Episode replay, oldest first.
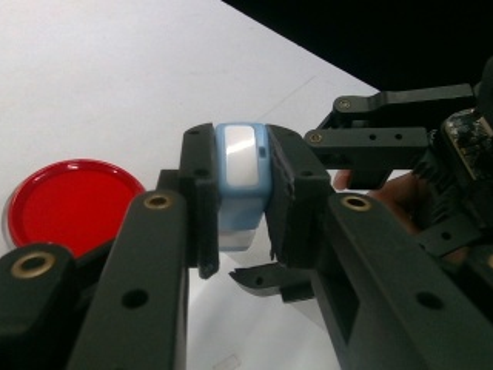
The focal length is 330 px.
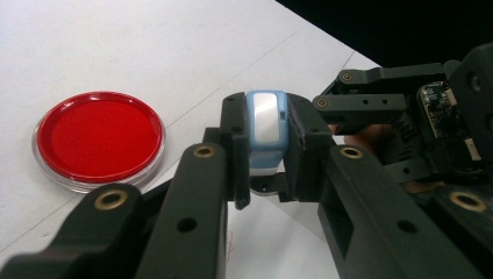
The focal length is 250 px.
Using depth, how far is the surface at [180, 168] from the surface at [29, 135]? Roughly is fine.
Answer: about 158 millimeters
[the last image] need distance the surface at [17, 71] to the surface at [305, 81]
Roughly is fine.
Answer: about 284 millimeters
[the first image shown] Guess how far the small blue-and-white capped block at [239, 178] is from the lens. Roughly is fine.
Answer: about 101 millimeters
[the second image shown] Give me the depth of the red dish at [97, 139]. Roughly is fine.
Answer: about 167 millimeters
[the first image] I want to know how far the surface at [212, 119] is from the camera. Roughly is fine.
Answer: about 297 millimeters
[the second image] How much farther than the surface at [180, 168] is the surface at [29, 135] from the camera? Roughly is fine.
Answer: about 95 millimeters
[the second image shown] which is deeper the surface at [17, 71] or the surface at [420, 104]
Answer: the surface at [17, 71]
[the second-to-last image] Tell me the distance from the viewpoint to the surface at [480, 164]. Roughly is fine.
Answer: about 134 millimeters
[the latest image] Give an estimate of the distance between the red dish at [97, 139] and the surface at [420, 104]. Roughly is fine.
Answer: about 192 millimeters
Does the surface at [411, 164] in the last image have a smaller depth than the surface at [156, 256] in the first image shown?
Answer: no
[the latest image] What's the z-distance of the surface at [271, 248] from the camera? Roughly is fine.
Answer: about 175 millimeters
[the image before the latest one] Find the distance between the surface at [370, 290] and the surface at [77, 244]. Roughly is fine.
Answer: about 152 millimeters
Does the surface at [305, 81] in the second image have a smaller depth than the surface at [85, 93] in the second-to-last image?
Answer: no
